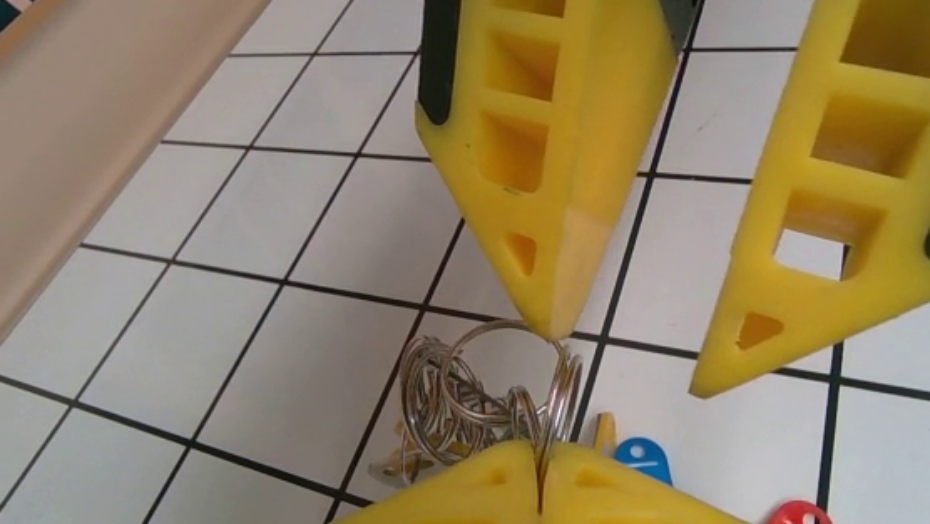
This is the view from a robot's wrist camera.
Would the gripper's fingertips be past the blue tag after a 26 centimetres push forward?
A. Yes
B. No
A. Yes
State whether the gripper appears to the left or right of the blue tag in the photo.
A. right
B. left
B. left
